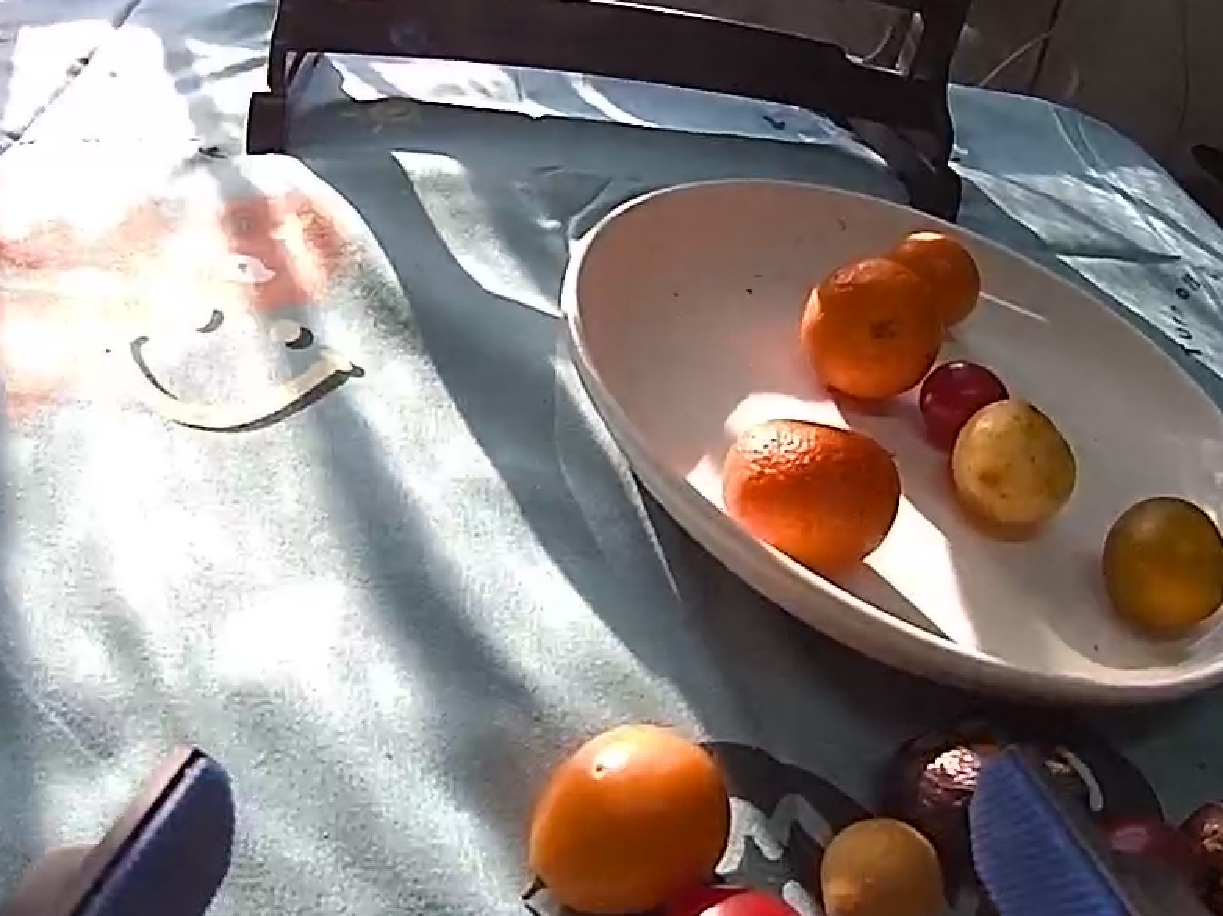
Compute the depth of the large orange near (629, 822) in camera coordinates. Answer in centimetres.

16.6 centimetres.

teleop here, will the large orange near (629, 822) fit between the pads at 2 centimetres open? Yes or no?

No.

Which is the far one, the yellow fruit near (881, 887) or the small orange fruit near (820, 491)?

The small orange fruit.

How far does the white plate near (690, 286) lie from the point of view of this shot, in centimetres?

34.2 centimetres.

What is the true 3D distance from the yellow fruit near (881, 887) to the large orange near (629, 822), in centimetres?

5.4 centimetres.

